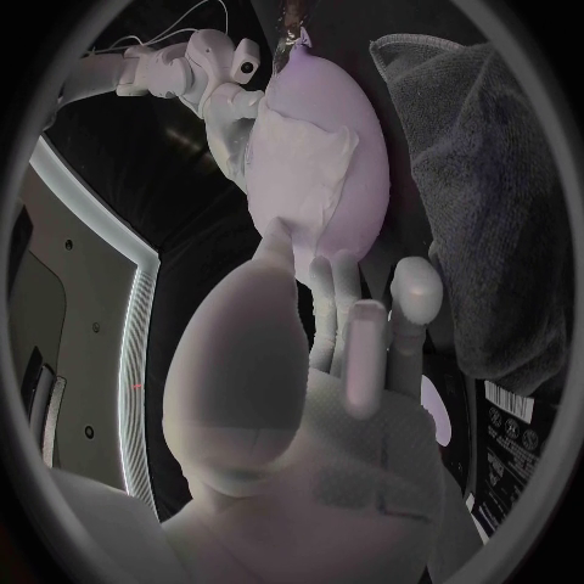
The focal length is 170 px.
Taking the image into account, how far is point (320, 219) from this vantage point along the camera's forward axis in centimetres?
11.9

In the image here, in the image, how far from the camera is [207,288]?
0.92 metres

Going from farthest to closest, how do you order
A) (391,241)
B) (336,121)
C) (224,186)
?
1. (224,186)
2. (391,241)
3. (336,121)

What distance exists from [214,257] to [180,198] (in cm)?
60.0

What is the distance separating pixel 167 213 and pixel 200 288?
72.8 cm

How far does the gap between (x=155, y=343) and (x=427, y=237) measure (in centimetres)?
147.4

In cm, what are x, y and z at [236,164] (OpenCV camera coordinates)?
(-8.6, -15.1, 20.6)

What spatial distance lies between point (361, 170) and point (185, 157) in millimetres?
1355

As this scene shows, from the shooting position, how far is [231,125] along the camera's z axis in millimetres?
173

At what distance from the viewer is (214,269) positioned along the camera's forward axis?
96.5 centimetres

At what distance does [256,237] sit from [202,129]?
75.6cm

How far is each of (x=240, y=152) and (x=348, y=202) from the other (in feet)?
0.60

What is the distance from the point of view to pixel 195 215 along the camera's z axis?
124.5 centimetres

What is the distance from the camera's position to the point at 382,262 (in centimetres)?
23.5

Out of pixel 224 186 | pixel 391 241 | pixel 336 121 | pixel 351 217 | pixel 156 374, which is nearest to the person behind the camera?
pixel 336 121

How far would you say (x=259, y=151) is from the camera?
4.38 inches

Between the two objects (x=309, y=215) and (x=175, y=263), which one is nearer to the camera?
(x=309, y=215)

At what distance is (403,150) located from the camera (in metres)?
0.11

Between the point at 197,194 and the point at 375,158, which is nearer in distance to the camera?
the point at 375,158

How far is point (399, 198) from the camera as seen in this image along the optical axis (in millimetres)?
141

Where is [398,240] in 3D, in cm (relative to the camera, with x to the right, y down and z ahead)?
(12.4, -5.1, 17.2)

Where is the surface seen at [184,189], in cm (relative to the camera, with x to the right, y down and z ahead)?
(-88.7, -66.5, 104.3)
